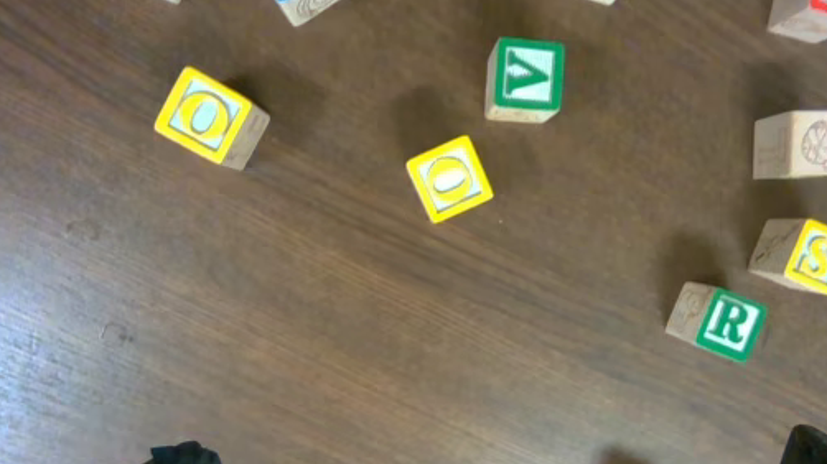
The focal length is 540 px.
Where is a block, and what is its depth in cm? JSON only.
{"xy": [210, 120], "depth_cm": 22.4}
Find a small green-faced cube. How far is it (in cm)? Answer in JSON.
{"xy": [715, 320], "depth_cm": 26.0}
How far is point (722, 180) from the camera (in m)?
0.285
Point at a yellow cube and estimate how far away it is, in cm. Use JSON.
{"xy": [447, 173], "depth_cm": 23.8}
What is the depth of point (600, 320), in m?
0.286
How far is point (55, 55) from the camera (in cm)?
24.2
